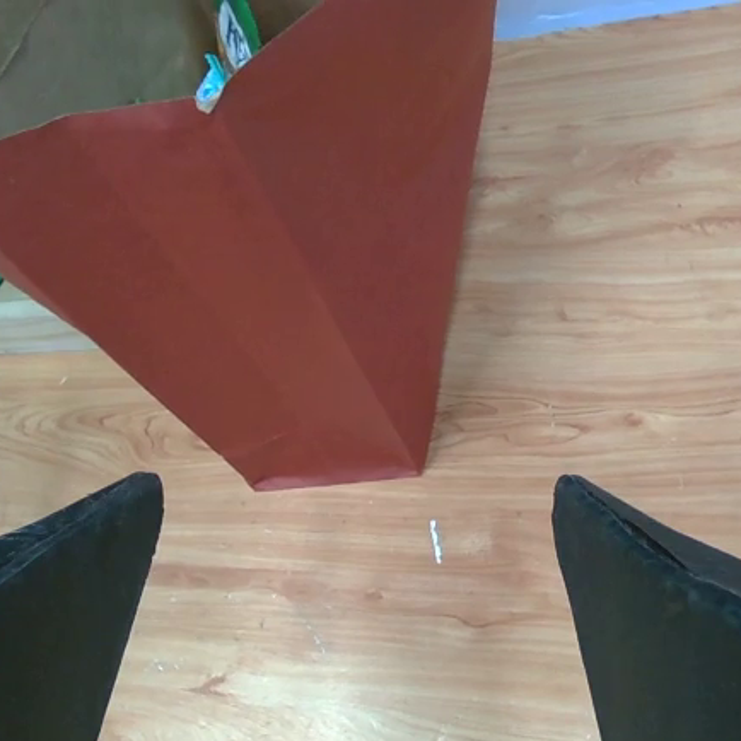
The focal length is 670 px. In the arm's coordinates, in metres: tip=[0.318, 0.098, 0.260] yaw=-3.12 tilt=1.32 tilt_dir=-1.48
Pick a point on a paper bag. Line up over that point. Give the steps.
Paper bag: pixel (268, 239)
Going straight down, the gripper lands at: (481, 629)
Offset right in the image: about -0.047 m
Offset up in the image: about 0.113 m
Image right, in the arm's axes = (cos(yaw), sin(yaw)) = (cos(-3.12), sin(-3.12)) = (-1.000, -0.022)
Image up, in the arm's axes = (-sin(yaw), cos(yaw)) = (0.022, -1.000)
Move = offset right * image right + offset up * image up = -0.047 * (-1.000, -0.022) + 0.113 * (0.022, -1.000) = (0.049, -0.112) m
Target = tip + move = (0.318, 0.098) + (0.049, -0.112) = (0.367, -0.014) m
Distance to move = sqrt(0.049^2 + (-0.112)^2) = 0.122 m
Lined up before the move (within 0.02 m)? 0.122 >= 0.02, so no
